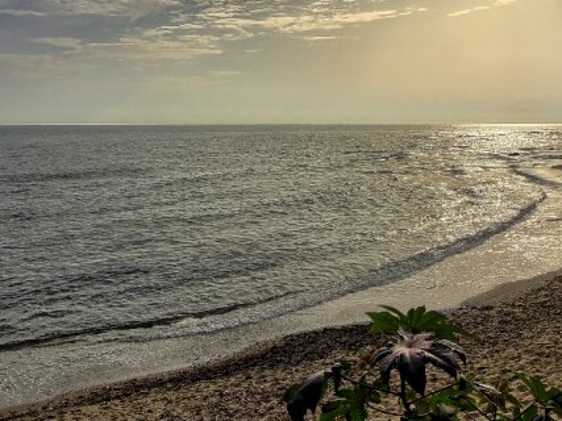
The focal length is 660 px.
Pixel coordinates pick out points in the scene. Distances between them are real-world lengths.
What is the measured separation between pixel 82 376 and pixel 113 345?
180cm

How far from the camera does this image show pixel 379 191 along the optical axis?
43410 mm

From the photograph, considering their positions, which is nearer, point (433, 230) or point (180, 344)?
point (180, 344)

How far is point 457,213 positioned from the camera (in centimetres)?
3278

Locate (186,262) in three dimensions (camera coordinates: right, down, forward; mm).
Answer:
(-3175, 1679, 22230)

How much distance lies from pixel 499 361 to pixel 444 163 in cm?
6254

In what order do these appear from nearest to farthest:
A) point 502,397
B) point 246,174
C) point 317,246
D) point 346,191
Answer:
1. point 502,397
2. point 317,246
3. point 346,191
4. point 246,174

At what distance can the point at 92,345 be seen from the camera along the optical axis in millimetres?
14708

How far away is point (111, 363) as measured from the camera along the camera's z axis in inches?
534

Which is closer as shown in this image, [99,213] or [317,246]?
[317,246]

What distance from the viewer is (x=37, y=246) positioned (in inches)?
1022

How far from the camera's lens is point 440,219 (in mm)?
31063

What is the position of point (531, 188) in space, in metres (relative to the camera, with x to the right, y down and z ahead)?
(16.62, -1.54, 43.88)

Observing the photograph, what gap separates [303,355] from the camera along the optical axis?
13212 millimetres

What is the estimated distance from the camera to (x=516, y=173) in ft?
191

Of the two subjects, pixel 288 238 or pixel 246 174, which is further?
pixel 246 174

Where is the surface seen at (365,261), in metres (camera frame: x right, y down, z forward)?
(2.81, 1.63, 22.28)

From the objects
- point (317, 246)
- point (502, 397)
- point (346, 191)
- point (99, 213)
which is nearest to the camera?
point (502, 397)

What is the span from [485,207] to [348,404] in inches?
1353

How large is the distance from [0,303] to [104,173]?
45503 mm

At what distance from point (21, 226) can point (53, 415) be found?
854 inches

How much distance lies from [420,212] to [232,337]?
66.3 ft

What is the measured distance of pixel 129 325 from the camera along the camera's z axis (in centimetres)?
1607
